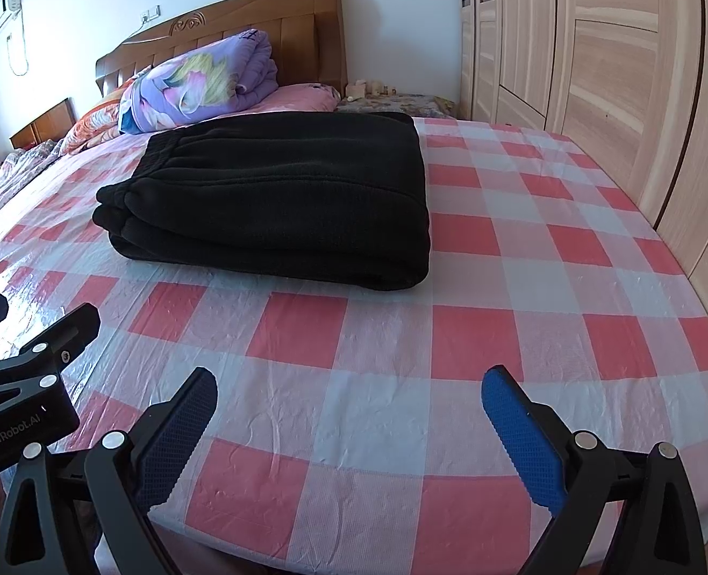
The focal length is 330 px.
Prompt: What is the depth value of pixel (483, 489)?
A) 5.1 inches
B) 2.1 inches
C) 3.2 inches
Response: A

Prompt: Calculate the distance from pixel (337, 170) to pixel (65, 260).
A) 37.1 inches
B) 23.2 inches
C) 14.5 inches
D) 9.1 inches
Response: C

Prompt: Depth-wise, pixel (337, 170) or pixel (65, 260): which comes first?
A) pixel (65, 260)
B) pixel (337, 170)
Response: B

